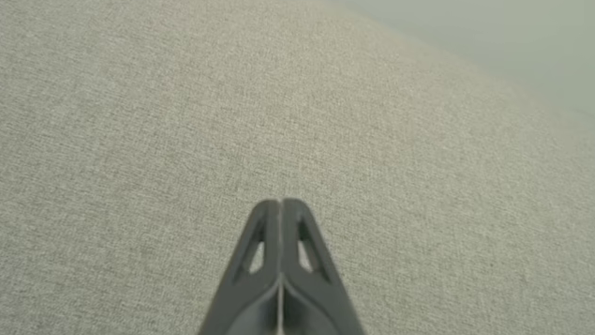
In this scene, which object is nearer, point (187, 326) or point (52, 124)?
point (187, 326)

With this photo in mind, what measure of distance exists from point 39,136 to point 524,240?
0.906 feet

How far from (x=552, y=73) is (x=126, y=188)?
83.3 centimetres

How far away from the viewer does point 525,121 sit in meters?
0.416

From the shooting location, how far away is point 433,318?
225 mm

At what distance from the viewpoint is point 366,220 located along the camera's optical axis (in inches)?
9.70

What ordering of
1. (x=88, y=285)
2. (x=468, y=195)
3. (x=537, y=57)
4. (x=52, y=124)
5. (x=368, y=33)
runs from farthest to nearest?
(x=537, y=57) > (x=368, y=33) > (x=468, y=195) > (x=52, y=124) > (x=88, y=285)

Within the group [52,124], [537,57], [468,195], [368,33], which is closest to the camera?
[52,124]

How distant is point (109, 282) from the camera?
17.9 cm

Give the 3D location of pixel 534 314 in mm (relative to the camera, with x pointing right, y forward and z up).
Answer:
(128, 250, -80)

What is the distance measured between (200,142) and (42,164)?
0.077m

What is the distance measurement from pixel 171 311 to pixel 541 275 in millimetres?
213

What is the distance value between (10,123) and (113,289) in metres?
0.096

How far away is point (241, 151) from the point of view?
24.5 centimetres

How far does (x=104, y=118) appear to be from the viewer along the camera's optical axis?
0.226 m

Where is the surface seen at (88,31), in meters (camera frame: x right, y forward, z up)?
(-0.125, 0.267, 0.081)

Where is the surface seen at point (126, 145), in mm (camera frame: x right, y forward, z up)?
(-84, 220, 11)

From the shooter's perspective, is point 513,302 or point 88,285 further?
point 513,302

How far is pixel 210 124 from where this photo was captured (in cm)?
25.0

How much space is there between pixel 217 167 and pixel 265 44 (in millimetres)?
134

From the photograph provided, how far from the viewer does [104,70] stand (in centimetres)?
24.9

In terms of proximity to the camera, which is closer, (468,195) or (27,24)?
(27,24)

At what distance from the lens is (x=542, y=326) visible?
248 millimetres
